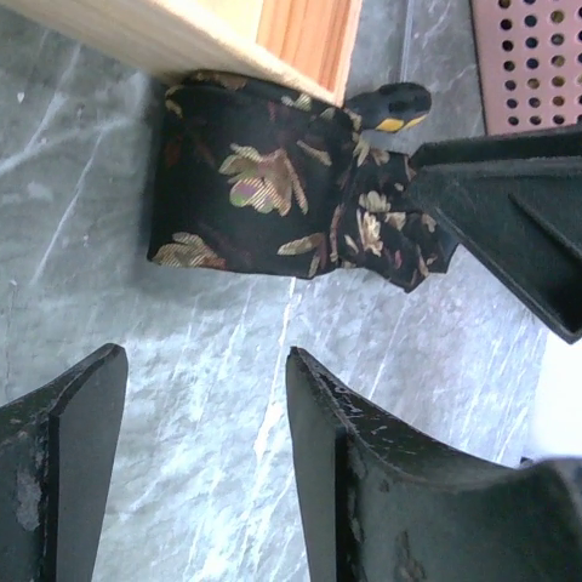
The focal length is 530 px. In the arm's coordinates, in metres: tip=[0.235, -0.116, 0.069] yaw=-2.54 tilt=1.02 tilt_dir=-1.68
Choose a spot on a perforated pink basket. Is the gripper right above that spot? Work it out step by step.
Perforated pink basket: at (542, 36)
Going straight down, the gripper lands at: (87, 319)
Gap right in the image ≈ 0.320 m
Gap up in the image ≈ 0.153 m
Image right, in the arm's axes = (cos(yaw), sin(yaw)) = (cos(-2.54), sin(-2.54)) = (-0.824, -0.566)
Image up, in the arm's axes = (-sin(yaw), cos(yaw)) = (0.566, -0.824)
Move = gap right · image right + gap up · image up = 0.320 · (-0.824, -0.566) + 0.153 · (0.566, -0.824) = (-0.177, -0.307) m
New position = tip + move = (0.235, -0.116) + (-0.177, -0.307) = (0.058, -0.423) m
Length of the move = √((-0.177)² + (-0.307)²) = 0.354 m
Lined up (within 0.02 m)? 0.354 ≥ 0.02, so no
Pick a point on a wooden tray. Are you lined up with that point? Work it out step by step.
Wooden tray: at (281, 41)
Going straight down, the gripper lands at: (87, 319)
Gap right in the image ≈ 0.079 m
Gap up in the image ≈ 0.107 m
Image right, in the arm's axes = (cos(yaw), sin(yaw)) = (cos(-2.54), sin(-2.54)) = (-0.824, -0.566)
Image up, in the arm's axes = (-sin(yaw), cos(yaw)) = (0.566, -0.824)
Move = gap right · image right + gap up · image up = 0.079 · (-0.824, -0.566) + 0.107 · (0.566, -0.824) = (-0.005, -0.133) m
New position = tip + move = (0.235, -0.116) + (-0.005, -0.133) = (0.230, -0.249) m
Length of the move = √((-0.005)² + (-0.133)²) = 0.133 m
Lined up (within 0.02 m)? 0.133 ≥ 0.02, so no
